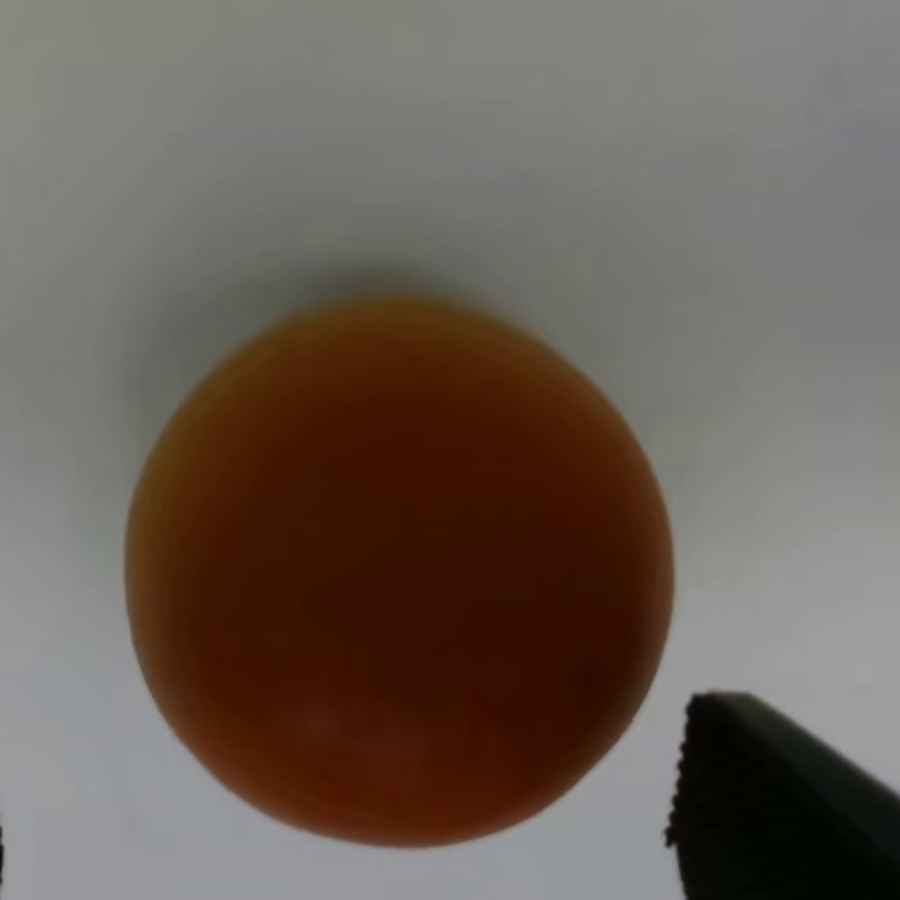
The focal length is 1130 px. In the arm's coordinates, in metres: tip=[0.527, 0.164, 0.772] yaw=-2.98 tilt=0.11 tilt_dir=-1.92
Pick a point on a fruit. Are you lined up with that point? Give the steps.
Fruit: pixel (400, 584)
Spot straight below the gripper: (342, 732)
Gap right in the image ≈ 0.005 m
Gap up in the image ≈ 0.020 m
Image right, in the arm's axes = (cos(yaw), sin(yaw)) = (cos(-2.98), sin(-2.98)) = (-0.987, -0.161)
Image up, in the arm's axes = (-sin(yaw), cos(yaw)) = (0.161, -0.987)
Move = gap right * image right + gap up * image up = 0.005 * (-0.987, -0.161) + 0.020 * (0.161, -0.987) = (-0.002, -0.021) m
Target = tip + move = (0.527, 0.164) + (-0.002, -0.021) = (0.525, 0.143) m
Distance to move = sqrt((-0.002)^2 + (-0.021)^2) = 0.021 m
Lined up (within 0.02 m)? 0.021 >= 0.02, so no
